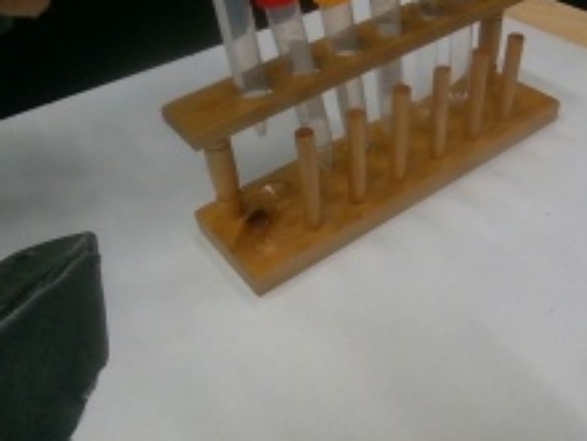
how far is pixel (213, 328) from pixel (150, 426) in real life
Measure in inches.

2.2 inches

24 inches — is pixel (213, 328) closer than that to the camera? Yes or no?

Yes

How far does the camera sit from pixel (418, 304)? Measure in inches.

11.1 inches

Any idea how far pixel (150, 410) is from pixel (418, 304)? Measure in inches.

5.3 inches

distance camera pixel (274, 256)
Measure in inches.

11.7 inches

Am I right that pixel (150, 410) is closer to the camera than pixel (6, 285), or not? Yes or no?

No

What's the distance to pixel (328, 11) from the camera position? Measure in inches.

11.4 inches

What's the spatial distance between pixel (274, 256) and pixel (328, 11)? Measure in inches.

5.0 inches

